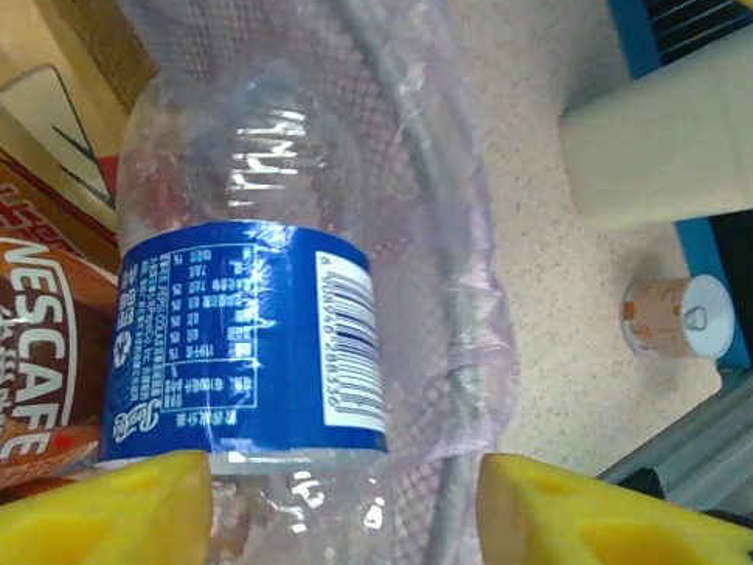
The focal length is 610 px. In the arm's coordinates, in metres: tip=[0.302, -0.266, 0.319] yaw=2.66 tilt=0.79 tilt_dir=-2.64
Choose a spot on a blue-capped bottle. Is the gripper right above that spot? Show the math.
Blue-capped bottle: pixel (244, 345)
Where the gripper would land: (308, 472)
Error right in the image ≈ -0.011 m
Error up in the image ≈ 0.021 m
Image right, in the arm's axes = (cos(yaw), sin(yaw)) = (cos(2.66), sin(2.66)) = (-0.886, 0.463)
Image up, in the arm's axes = (-sin(yaw), cos(yaw)) = (-0.463, -0.886)
Move = error right * image right + error up * image up = -0.011 * (-0.886, 0.463) + 0.021 * (-0.463, -0.886) = (0.000, -0.024) m
New position = tip + move = (0.302, -0.266) + (0.000, -0.024) = (0.302, -0.290) m
Distance to move = sqrt(0.000^2 + (-0.024)^2) = 0.024 m
Lined up (within 0.02 m)? 0.024 >= 0.02, so no
